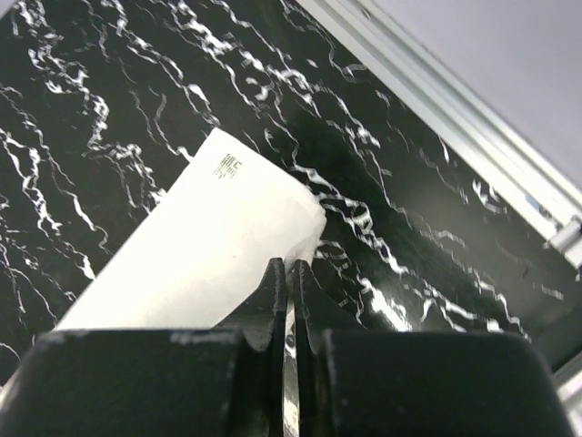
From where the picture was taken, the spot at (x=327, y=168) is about 37.1 centimetres away.
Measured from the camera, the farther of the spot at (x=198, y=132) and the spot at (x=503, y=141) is the spot at (x=198, y=132).
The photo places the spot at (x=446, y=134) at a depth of 35.3 centimetres.
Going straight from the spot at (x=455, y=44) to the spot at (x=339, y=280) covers 26.5 centimetres.
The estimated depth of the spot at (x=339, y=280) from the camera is 36.0 centimetres.
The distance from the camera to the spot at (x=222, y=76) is 40.1 centimetres.
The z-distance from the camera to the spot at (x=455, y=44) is 35.4 centimetres.
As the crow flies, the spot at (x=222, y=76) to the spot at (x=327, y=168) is 16.2 centimetres.
